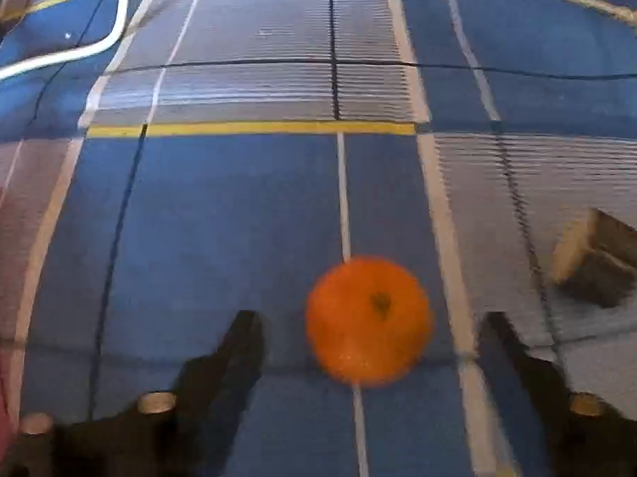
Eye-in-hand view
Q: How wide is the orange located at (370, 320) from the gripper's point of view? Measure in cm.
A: 3.7 centimeters wide.
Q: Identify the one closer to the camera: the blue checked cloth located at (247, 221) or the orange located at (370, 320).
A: The orange is in front.
